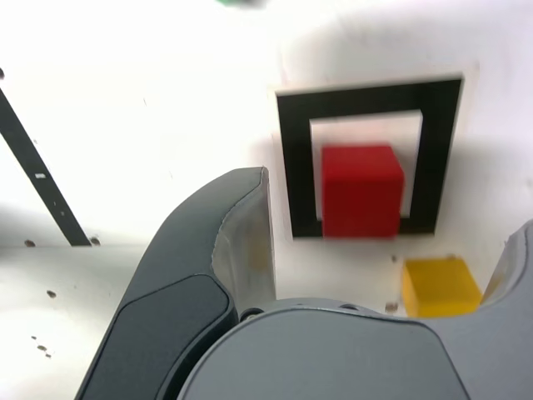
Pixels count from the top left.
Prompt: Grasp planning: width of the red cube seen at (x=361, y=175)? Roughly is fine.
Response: The estimated width of the red cube seen at (x=361, y=175) is 40 mm.

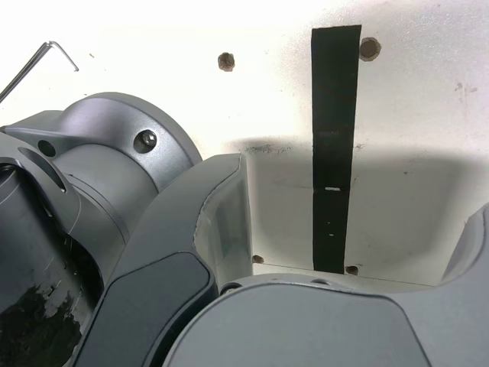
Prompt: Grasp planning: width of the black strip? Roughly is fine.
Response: The estimated width of the black strip is 19 mm.

